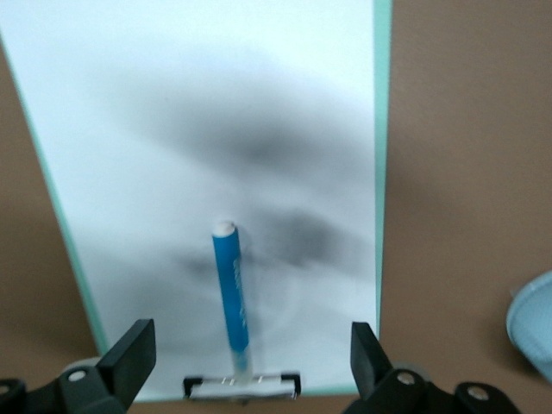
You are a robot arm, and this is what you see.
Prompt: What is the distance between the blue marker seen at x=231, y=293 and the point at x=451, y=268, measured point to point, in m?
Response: about 0.158 m

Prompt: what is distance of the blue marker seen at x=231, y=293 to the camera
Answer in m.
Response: about 0.229 m

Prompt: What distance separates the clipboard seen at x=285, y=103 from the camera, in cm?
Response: about 20.1 cm

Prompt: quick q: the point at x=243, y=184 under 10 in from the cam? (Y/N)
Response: Y

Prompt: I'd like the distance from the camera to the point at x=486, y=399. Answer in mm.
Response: about 93 mm

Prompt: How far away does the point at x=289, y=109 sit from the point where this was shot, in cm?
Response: about 20.2 cm

